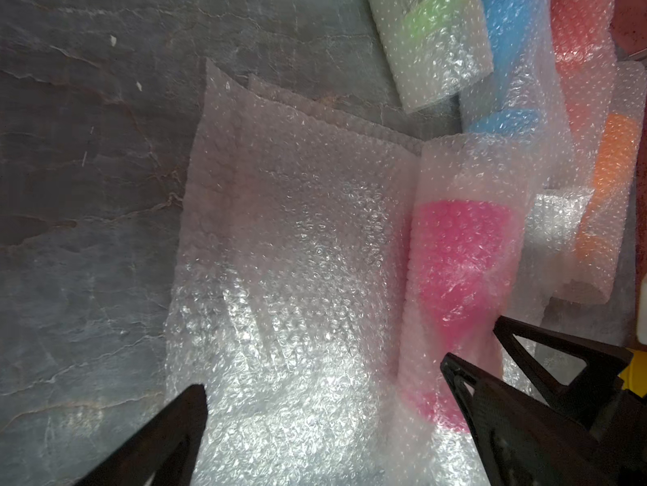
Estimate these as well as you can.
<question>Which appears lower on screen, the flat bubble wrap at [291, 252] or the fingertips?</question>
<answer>the fingertips</answer>
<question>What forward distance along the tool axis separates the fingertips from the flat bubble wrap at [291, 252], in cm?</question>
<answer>13.6</answer>
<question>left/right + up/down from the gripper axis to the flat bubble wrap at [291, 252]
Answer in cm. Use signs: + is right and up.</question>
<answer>-4.1, -2.3</answer>
